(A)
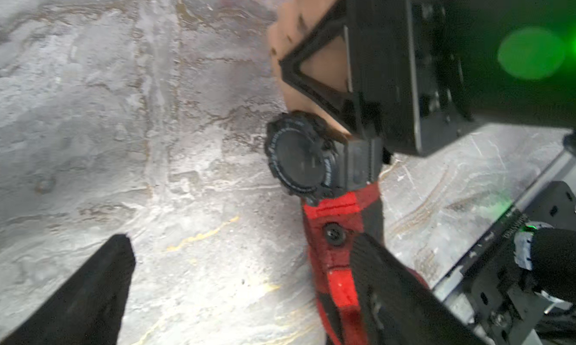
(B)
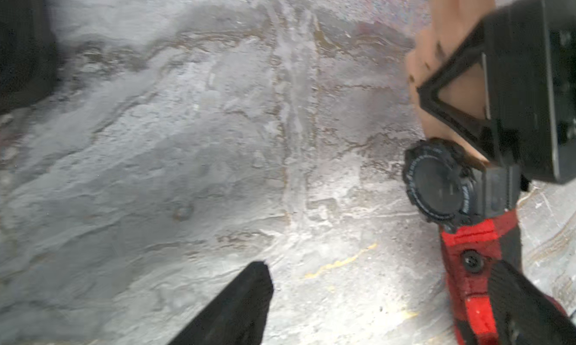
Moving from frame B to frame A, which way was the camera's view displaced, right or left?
right
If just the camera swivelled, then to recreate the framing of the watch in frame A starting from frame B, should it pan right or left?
right
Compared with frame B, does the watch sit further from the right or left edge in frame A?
right
